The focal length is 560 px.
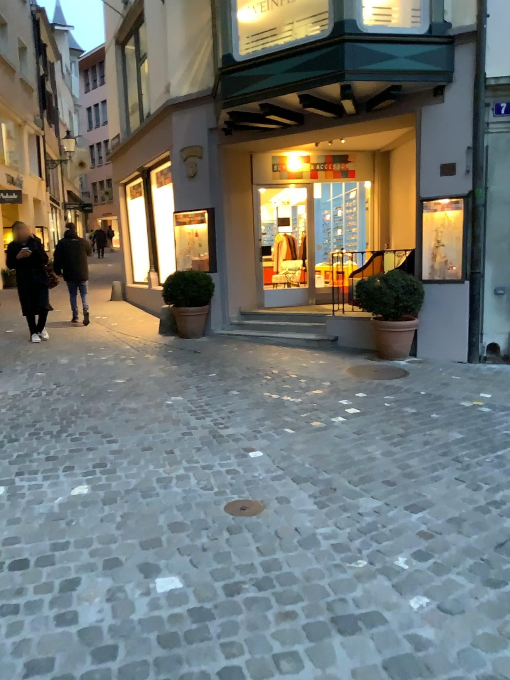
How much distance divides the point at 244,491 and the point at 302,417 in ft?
4.71

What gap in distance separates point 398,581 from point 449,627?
295 mm

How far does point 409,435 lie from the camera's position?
3971 mm

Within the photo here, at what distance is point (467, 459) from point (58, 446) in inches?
105

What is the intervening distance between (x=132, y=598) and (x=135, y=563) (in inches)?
9.6

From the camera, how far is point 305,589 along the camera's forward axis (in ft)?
7.11

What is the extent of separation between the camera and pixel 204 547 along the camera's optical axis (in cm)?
249

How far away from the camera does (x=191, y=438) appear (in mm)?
3941

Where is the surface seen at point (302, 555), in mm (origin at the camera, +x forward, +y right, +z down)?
(2420, 212, 967)

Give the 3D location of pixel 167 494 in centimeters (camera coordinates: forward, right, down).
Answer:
(303, -47, 88)

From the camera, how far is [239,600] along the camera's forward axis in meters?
2.11

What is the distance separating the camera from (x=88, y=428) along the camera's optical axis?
13.6 ft

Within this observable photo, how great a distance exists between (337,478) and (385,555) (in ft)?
2.80

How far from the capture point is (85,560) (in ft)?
7.76

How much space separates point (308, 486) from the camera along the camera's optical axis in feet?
10.3

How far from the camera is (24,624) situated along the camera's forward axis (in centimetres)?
196

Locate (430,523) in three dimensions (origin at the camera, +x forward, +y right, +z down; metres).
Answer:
(2.69, 0.85, 0.92)
